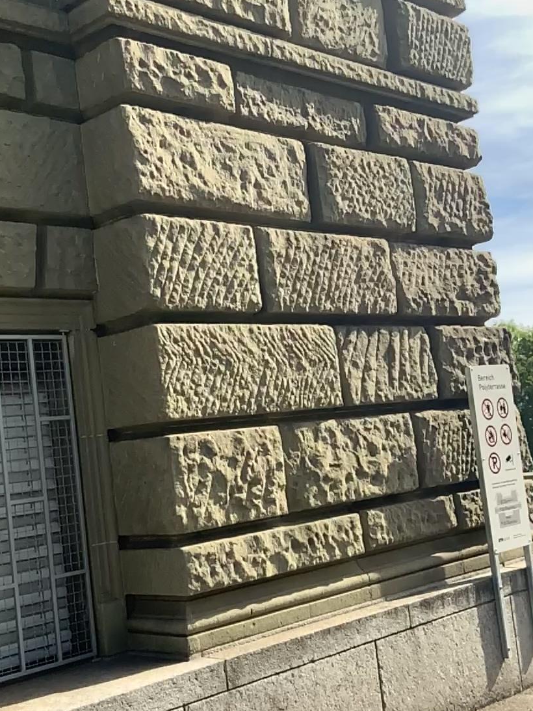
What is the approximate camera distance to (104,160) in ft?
15.9

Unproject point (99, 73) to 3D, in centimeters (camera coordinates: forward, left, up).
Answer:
(485, 77, 131)

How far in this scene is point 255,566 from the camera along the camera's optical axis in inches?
193

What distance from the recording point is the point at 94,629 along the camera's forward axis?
485 centimetres

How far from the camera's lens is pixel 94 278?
4829 mm

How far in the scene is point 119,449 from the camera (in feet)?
15.8

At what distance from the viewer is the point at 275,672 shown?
4.65 m

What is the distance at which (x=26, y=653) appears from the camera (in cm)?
463

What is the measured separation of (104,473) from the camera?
4.84 meters

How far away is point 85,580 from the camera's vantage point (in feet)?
16.0
